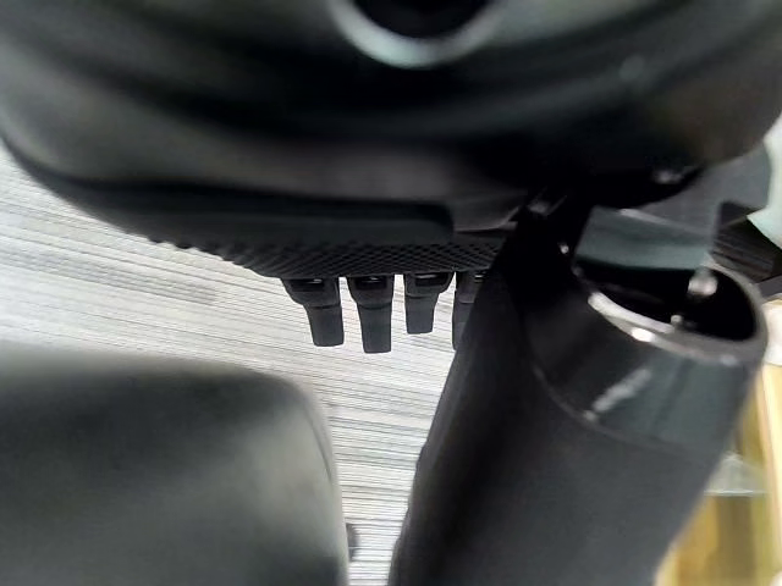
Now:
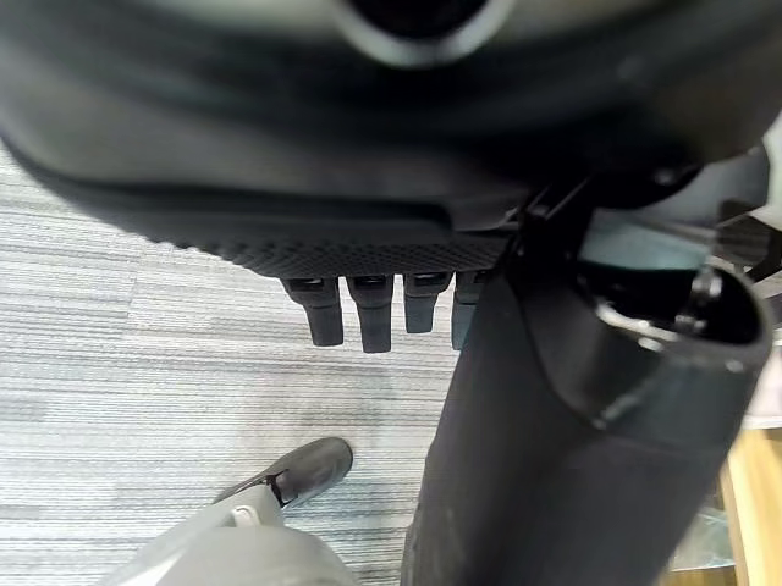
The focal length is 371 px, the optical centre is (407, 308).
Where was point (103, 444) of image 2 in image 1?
[231, 338]
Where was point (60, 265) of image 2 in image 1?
hidden
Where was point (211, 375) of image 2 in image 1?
hidden
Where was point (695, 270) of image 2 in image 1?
on the gripper
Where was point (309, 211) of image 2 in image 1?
on the gripper
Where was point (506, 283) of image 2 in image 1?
on the gripper
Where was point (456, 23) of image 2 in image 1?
on the gripper
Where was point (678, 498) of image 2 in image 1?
on the gripper
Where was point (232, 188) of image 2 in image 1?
on the gripper
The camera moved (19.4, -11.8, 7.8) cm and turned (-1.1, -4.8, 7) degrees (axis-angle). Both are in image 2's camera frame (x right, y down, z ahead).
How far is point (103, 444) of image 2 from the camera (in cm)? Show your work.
Match in image 1: (231, 338)
Lens distortion: small
With the camera's turn undone = (231, 338) rotated by (1.1, 4.8, -7) degrees = (272, 349)
Shift in x = 272 - 103 = 169 px
Pixels from centre = 272 - 407 = -135 px
Depth = (focal length * move right - pixels from centre * move ahead) / shift = (371 * 19.4 - (-135) * 7.8) / 169 = (7197.4 - (-1053)) / 169 = 8250.4 / 169 = 48.8 cm
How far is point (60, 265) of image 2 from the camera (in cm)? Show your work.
Match in image 1: hidden, so can't triangulate
Depth by eye ~ 50.6 cm
